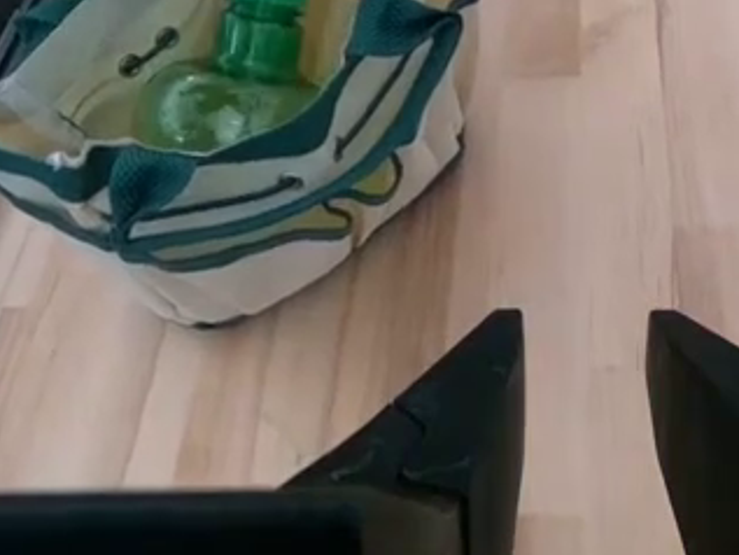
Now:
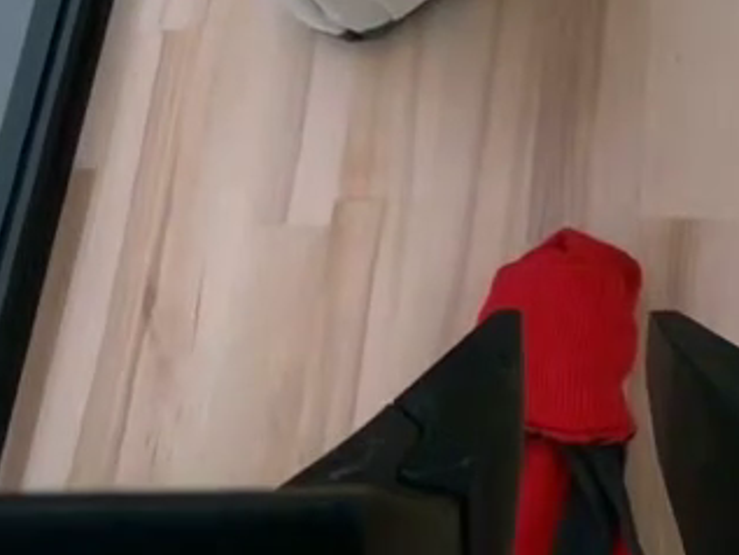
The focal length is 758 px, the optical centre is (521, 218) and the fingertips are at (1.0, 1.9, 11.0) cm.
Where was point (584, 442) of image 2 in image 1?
out of view
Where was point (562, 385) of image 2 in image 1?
out of view
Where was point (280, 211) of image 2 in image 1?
[120, 463]
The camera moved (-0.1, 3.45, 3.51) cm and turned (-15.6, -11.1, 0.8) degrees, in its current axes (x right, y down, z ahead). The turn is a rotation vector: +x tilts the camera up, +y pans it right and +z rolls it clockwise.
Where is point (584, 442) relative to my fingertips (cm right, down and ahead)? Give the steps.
Match in image 1: out of view, so can't triangulate
Depth ≈ 23.8 cm
Right of the camera = (x − centre x) × depth / focal length = (584 − 521) × 23.8 / 758 = 2.0 cm
Down from the camera = (y − centre y) × depth / focal length = (442 − 218) × 23.8 / 758 = 7.0 cm
From the fingertips = (right, down, depth) − fingertips = (2.0, 7.0, 23.8) − (1.0, 1.9, 11.0) = (1.0, 5.1, 12.8) cm
Between the fingers? no
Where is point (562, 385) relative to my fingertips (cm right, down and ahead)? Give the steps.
Match in image 1: out of view, so can't triangulate
Depth ≈ 24.4 cm
Right of the camera = (x − centre x) × depth / focal length = (562 − 521) × 24.4 / 758 = 1.3 cm
Down from the camera = (y − centre y) × depth / focal length = (385 − 218) × 24.4 / 758 = 5.4 cm
From the fingertips = (right, down, depth) − fingertips = (1.3, 5.4, 24.4) − (1.0, 1.9, 11.0) = (0.3, 3.5, 13.4) cm
Between the fingers? no
